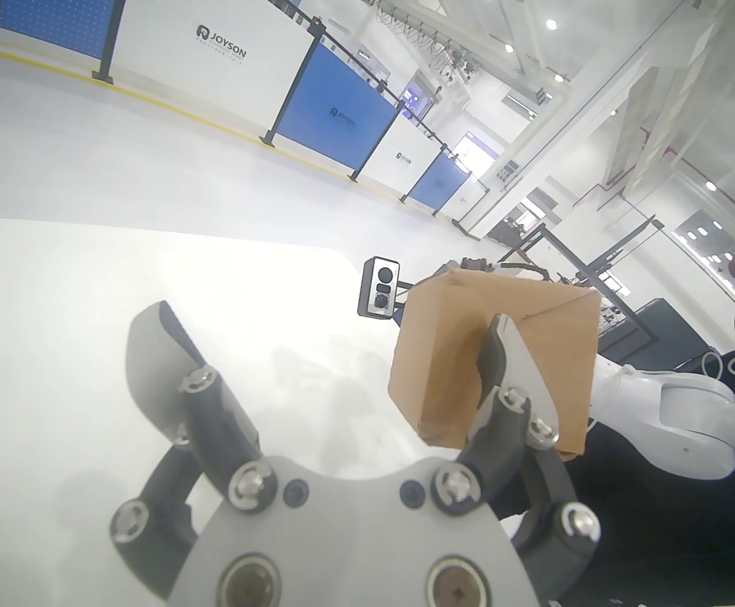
- depth of pixel (272, 56): 8 ft
- depth reading for pixel (236, 127): 9 ft
- front-most of pixel (532, 73), pixel (579, 214): Pixel (532, 73)
- pixel (594, 171)/pixel (297, 223) farther from lens: Pixel (594, 171)
- camera depth of pixel (245, 18): 7 ft
- measured distance pixel (272, 56) to pixel (532, 73): 16 ft
